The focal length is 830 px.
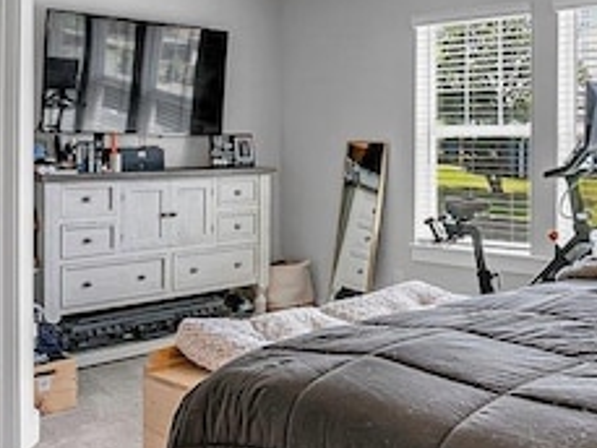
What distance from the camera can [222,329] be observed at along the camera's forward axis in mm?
2900

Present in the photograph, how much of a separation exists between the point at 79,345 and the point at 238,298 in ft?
3.98

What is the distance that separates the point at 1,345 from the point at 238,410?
239cm

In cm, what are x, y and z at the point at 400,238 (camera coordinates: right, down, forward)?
(71, 9, 564)

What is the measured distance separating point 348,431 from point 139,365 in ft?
12.8

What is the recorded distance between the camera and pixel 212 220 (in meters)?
5.71

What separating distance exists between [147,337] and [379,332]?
380 centimetres

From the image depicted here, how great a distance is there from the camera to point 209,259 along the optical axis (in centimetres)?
571

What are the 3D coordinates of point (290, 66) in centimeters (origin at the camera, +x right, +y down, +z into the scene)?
(-4, -122, 639)

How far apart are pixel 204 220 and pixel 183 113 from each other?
81cm

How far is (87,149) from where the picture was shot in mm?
5484

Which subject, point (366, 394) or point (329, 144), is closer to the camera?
point (366, 394)

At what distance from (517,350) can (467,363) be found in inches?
6.7

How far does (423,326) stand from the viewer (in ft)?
6.17

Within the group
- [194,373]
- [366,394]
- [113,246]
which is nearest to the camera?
[366,394]

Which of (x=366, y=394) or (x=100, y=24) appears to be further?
(x=100, y=24)

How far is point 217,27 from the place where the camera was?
6096mm

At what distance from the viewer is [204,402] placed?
1696mm

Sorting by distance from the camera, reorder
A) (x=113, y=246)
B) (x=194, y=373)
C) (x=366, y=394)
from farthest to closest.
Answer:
(x=113, y=246) → (x=194, y=373) → (x=366, y=394)

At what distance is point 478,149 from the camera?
17.1 feet

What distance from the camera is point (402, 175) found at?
5582mm

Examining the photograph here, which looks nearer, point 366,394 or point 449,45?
point 366,394

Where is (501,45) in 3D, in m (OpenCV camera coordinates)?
(1.28, -1.12, 4.97)
